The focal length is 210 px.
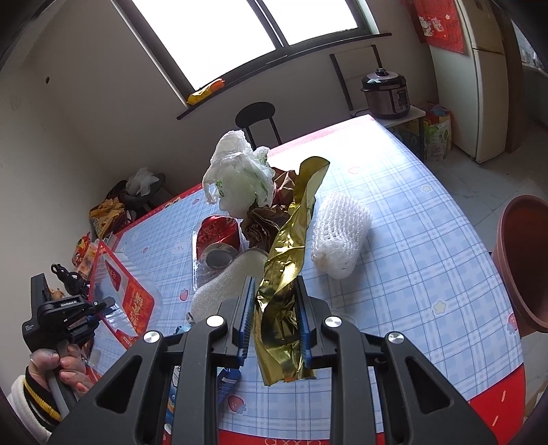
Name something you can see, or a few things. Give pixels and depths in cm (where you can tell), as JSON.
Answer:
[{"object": "white bag", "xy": [240, 175], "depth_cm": 28.2}, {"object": "brown tub", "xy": [524, 260]}, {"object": "gold foil strip", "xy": [291, 246], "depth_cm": 11.4}]

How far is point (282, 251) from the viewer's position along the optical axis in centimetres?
11.5

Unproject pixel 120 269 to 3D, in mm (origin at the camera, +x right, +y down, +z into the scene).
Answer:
(-203, 56, 223)

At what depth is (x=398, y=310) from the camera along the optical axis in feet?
0.643

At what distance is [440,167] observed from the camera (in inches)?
43.30

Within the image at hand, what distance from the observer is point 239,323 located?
78mm

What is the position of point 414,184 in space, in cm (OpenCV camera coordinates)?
(23.6, -7.2, 28.9)

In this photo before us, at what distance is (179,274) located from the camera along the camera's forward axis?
41.7 cm

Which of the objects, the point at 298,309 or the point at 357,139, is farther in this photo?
the point at 357,139

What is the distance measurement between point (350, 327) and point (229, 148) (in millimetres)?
281

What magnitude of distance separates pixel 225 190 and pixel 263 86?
113.3cm

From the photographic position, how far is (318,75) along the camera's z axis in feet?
3.496

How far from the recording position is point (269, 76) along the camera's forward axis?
1043mm

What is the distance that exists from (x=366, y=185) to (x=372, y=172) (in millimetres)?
39

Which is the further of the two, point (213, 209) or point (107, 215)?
point (107, 215)

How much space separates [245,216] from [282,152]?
0.943 ft

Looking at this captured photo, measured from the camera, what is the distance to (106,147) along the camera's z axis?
1.116 meters

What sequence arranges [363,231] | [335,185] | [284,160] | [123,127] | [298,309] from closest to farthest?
1. [298,309]
2. [363,231]
3. [335,185]
4. [284,160]
5. [123,127]
